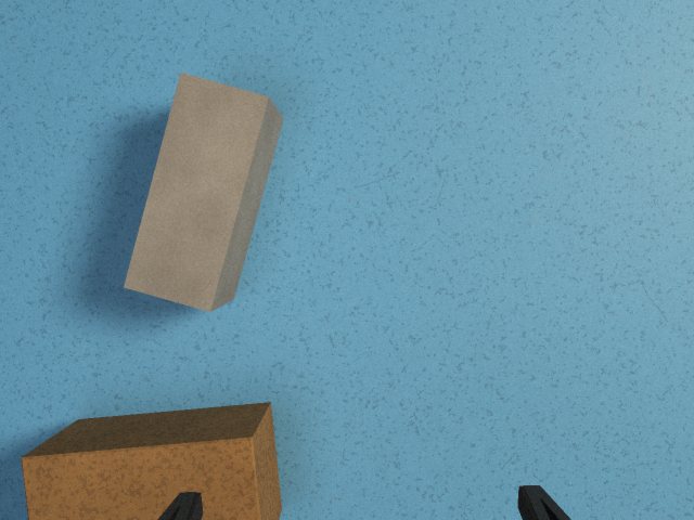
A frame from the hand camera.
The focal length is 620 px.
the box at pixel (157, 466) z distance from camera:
24.3 centimetres
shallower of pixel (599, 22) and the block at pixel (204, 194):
the block at pixel (204, 194)
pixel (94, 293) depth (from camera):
29.3 centimetres
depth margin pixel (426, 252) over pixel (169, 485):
4.5 centimetres
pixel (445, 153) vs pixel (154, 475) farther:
pixel (445, 153)
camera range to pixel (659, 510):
29.1 centimetres
